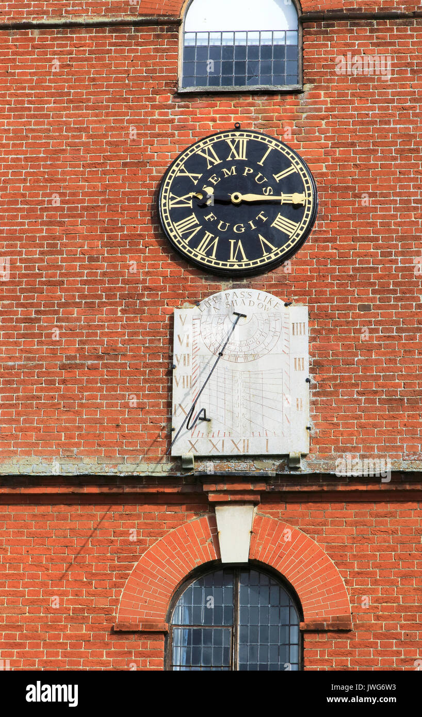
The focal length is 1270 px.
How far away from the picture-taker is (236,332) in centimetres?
1430

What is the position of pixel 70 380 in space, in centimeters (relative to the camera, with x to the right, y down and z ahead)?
(-159, 25, 1435)

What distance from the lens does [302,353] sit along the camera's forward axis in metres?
14.1

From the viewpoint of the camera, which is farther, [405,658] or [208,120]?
[208,120]

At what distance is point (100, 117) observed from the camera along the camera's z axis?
50.6ft

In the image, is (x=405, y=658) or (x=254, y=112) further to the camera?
(x=254, y=112)

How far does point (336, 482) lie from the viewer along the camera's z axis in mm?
13625

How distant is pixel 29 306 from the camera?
14.7 metres

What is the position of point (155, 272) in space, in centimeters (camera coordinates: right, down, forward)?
(-65, -100, 1473)

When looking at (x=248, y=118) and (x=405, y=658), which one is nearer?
(x=405, y=658)

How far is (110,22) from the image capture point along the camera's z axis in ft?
51.9

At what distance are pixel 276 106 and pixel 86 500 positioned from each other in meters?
5.26

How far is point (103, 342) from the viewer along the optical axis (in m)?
14.5

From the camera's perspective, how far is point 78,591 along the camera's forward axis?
532 inches

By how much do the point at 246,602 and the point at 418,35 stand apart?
7143mm

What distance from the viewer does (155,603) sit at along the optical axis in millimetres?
13414

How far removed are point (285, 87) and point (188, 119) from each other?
1229 millimetres

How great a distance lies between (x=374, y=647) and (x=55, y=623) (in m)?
3.33

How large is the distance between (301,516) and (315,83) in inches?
209

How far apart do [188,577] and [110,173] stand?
4917 millimetres

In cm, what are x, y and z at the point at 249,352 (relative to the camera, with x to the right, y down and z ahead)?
(43, -7, 1420)
